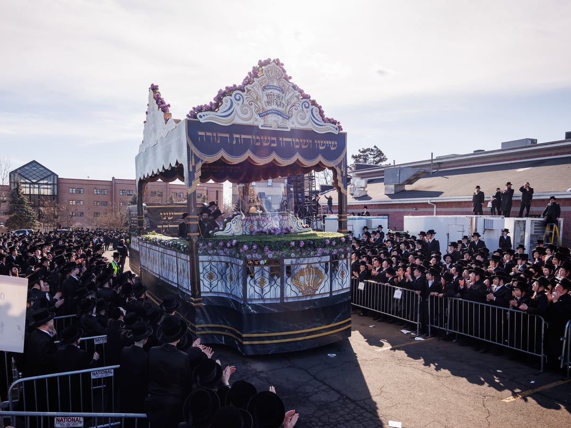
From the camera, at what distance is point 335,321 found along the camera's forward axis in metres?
9.38

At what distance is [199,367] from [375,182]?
37.0m

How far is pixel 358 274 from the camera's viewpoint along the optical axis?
13.7 meters

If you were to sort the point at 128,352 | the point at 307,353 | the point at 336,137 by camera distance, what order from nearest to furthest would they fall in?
1. the point at 128,352
2. the point at 307,353
3. the point at 336,137

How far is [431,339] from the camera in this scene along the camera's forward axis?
1009 cm

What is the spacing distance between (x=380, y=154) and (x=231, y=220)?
64.5 meters

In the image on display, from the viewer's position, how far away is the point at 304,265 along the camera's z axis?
891 cm

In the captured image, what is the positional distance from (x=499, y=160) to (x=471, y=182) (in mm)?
4161

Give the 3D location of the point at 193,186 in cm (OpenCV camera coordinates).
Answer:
(-228, -67, 938)

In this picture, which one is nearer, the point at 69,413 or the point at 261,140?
the point at 69,413

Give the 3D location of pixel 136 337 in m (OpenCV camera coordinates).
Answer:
(-1.98, 1.64, 5.01)

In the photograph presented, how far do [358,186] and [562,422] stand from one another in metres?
29.9

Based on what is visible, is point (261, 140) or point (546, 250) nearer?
point (261, 140)

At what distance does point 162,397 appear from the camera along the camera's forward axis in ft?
14.4

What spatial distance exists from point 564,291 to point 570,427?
128 inches

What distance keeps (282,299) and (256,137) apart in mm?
4233

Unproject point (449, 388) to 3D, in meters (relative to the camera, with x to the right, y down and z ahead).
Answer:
(3.04, 3.25, 7.16)

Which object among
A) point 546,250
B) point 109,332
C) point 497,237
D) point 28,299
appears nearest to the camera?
point 109,332

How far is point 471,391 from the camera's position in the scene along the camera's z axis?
23.2 feet

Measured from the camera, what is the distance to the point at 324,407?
6447 millimetres

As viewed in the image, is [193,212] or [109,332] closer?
[109,332]

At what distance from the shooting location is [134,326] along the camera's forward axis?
499cm

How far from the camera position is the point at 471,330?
964 centimetres
